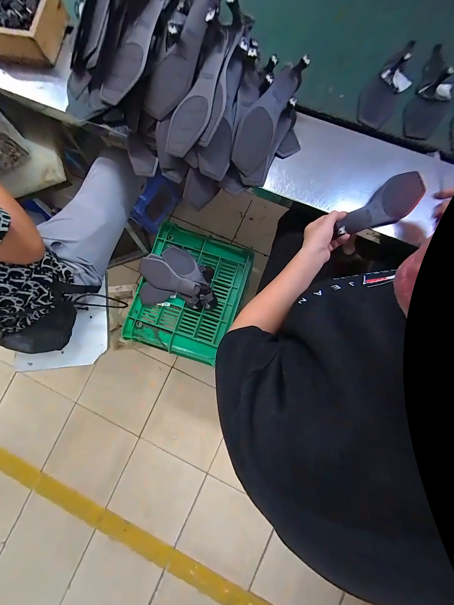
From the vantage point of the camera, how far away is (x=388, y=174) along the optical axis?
49.0cm

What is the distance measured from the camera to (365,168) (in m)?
0.50

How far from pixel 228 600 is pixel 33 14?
2.17 m

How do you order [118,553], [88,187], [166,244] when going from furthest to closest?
[118,553] > [166,244] > [88,187]

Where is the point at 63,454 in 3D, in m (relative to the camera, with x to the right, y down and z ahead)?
(-0.836, 0.778, 1.186)

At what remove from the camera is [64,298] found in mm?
606

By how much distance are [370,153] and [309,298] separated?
41.9cm

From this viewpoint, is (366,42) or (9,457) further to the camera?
(9,457)

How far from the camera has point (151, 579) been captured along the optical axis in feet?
5.31

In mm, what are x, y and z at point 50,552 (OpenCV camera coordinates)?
(-981, 1388, 1286)

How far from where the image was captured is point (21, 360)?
71.1 cm

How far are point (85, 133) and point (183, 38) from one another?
58.3 centimetres

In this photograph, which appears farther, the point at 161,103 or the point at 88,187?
the point at 88,187

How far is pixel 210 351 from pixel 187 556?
1162 millimetres

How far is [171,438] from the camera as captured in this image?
1.22 metres

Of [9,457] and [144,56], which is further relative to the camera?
[9,457]

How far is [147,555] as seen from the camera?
1129 mm

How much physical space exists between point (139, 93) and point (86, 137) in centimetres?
50.6

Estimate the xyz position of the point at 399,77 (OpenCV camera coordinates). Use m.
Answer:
(0.375, -0.489, 0.504)

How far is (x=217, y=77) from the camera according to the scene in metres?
0.42

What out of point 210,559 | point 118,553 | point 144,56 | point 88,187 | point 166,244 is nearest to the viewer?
point 144,56

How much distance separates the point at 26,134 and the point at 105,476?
1.47 meters

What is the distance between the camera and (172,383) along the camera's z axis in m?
1.26
